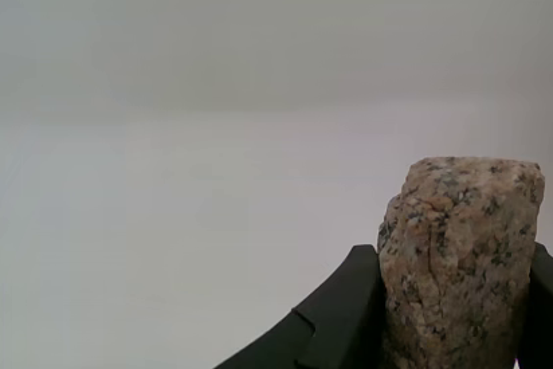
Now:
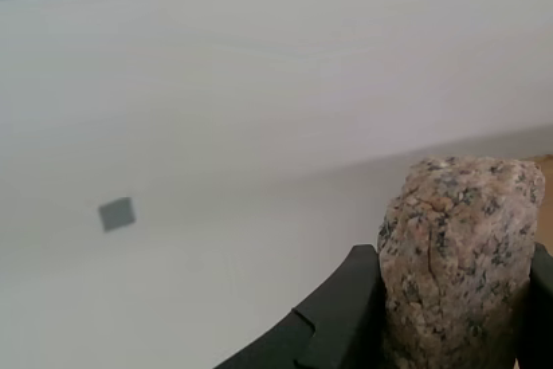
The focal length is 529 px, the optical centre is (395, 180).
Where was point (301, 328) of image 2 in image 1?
on the gripper
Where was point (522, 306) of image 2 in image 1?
on the gripper
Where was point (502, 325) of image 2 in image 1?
on the gripper
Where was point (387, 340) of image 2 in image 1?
on the gripper
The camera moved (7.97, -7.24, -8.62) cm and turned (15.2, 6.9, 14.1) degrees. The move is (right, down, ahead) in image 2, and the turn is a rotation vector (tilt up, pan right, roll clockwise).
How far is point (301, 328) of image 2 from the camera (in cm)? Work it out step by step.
Same point in image 1: it moves with the camera, so can't triangulate
Depth ~ 6.9 cm
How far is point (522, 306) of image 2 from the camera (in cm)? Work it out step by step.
Same point in image 1: it moves with the camera, so can't triangulate
Depth ~ 8.7 cm
